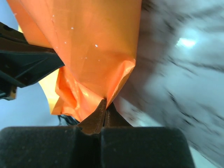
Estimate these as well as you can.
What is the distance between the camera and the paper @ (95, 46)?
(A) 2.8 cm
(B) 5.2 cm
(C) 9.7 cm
C
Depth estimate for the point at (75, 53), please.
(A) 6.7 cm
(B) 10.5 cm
B
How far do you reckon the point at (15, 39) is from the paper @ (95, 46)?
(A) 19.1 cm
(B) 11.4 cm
B
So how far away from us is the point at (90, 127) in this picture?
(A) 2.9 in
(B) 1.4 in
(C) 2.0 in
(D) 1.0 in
A
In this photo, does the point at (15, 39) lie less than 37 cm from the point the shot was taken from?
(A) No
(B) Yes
B
